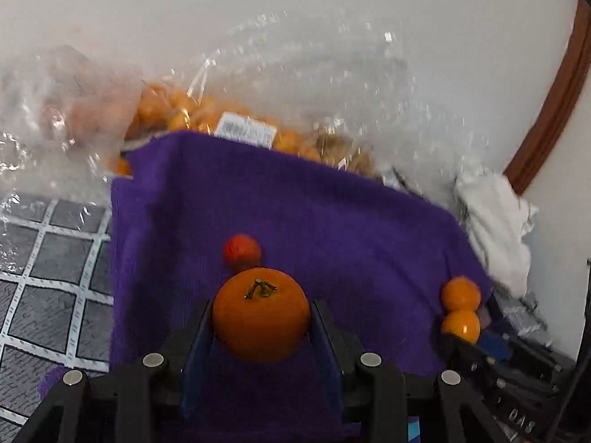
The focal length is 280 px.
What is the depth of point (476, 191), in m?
0.34
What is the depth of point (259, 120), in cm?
26.9
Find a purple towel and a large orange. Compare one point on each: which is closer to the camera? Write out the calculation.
Purple towel: pixel (367, 248), depth ~ 23.2 cm
Large orange: pixel (261, 313), depth ~ 10.1 cm
Compare the depths: 10.1 < 23.2
Closer to the camera: large orange
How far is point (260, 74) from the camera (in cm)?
26.8
